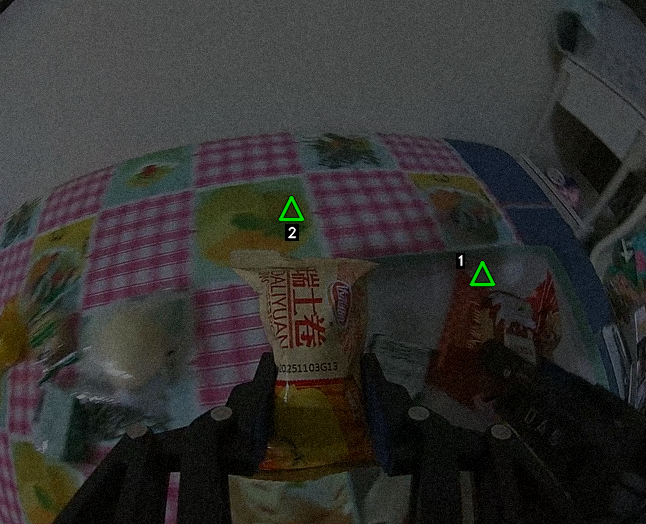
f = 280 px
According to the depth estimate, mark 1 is 257 mm from the camera.
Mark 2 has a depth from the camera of 275 mm.
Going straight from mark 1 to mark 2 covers 206 mm.
